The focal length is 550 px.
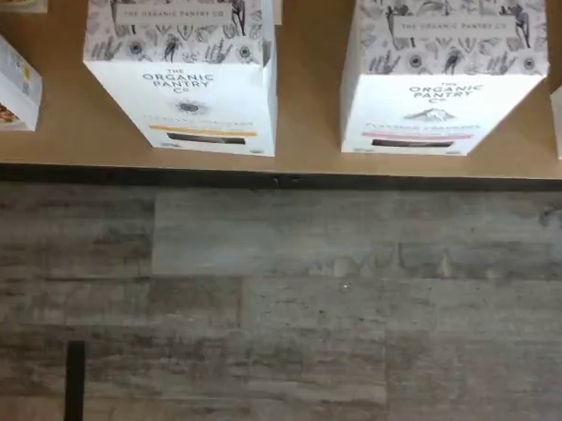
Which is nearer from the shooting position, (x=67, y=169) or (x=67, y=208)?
(x=67, y=169)

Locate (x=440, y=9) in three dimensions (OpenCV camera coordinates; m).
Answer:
(0.104, -0.131, 0.367)

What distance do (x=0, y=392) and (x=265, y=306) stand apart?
28.5cm

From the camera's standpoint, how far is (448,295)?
1.896 feet

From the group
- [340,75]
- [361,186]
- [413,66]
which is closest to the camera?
[413,66]

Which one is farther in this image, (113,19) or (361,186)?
(361,186)

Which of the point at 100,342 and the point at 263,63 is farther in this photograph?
the point at 100,342

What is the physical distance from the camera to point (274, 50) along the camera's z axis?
390 mm

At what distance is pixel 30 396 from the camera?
1.872 feet

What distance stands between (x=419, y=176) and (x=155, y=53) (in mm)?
286

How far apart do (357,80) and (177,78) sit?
4.87 inches

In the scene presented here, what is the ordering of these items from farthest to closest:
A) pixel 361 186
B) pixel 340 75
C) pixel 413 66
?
pixel 361 186
pixel 340 75
pixel 413 66

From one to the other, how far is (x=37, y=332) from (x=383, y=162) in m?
0.396

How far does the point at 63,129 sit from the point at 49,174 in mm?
62

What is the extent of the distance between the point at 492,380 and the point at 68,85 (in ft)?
1.692

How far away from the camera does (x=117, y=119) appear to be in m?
0.554

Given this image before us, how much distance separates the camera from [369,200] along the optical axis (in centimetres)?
60.4

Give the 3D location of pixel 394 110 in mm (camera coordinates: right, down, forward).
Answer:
(85, -75, 421)

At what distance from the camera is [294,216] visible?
0.603 metres

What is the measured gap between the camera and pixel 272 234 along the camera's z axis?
0.599 m

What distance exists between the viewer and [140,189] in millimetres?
616

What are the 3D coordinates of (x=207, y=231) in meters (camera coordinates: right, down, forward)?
(-0.080, 0.023, 0.602)

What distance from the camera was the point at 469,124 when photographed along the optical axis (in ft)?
1.468
